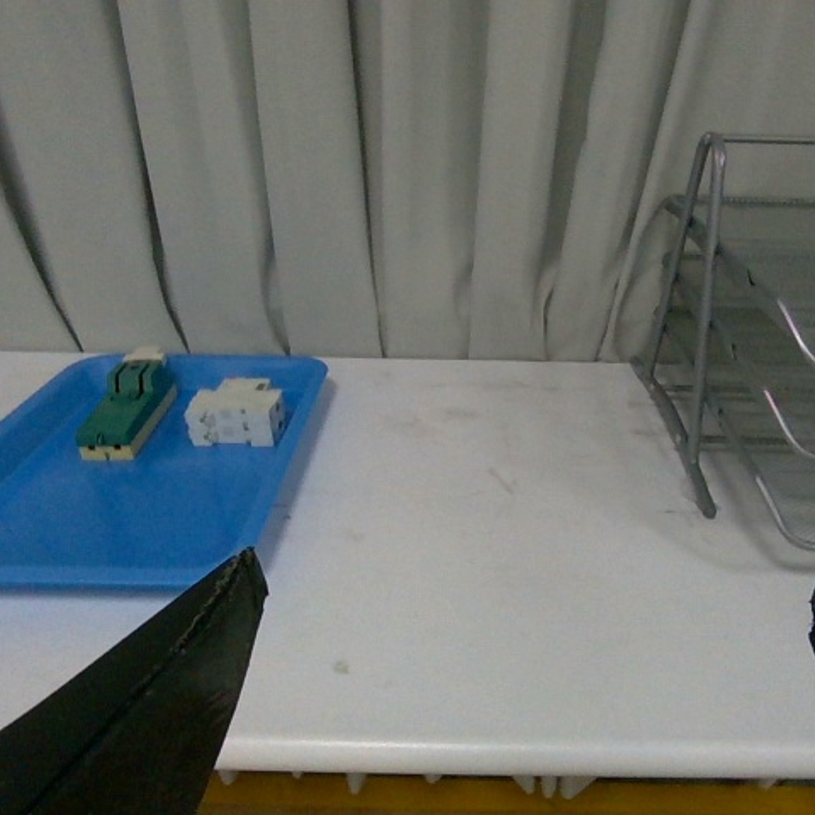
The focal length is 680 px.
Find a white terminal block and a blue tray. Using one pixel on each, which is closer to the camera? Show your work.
White terminal block: at (241, 411), depth ≈ 58.7 cm
Blue tray: at (19, 513), depth ≈ 52.3 cm
Depths: 52.3 < 58.7
Answer: blue tray
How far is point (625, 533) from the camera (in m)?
0.514
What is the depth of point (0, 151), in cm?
63.9
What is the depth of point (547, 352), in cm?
75.4
